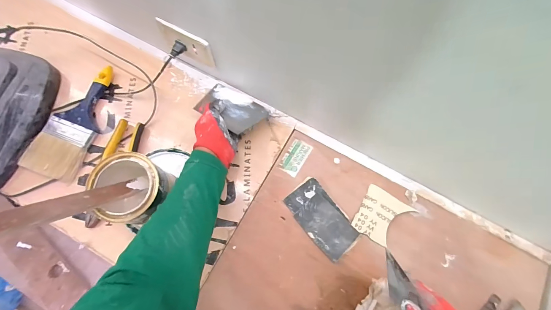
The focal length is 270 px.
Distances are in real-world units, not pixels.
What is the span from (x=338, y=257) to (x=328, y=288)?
5.7cm

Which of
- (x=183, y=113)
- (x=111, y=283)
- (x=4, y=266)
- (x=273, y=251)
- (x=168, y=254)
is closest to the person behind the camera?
(x=111, y=283)

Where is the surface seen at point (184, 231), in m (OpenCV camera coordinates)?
(-0.124, 0.104, 0.372)

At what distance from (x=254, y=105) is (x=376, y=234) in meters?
0.355

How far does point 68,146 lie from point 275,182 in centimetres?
41.5

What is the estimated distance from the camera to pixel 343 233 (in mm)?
517

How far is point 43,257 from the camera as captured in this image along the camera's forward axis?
0.709 meters

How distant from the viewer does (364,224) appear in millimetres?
525

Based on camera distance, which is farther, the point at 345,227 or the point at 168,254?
the point at 345,227

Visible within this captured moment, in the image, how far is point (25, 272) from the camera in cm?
70.3

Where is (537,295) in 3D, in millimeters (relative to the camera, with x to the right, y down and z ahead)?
(479, 256, 498)

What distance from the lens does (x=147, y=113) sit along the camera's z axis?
0.601 m

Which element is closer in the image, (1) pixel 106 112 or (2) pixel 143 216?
(2) pixel 143 216

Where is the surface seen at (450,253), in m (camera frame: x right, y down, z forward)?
(0.334, 0.187, 0.519)

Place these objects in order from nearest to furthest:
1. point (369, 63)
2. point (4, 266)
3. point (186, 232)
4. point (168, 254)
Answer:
point (168, 254)
point (186, 232)
point (369, 63)
point (4, 266)

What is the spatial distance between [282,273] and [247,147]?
253 mm

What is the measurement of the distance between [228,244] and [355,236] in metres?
0.240

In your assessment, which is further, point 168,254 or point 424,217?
point 424,217

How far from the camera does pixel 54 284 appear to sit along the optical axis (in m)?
0.708

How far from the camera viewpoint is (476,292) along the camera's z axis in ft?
1.649

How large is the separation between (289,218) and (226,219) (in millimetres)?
122

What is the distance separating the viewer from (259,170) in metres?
0.560

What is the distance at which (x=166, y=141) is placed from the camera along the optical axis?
57.6 centimetres
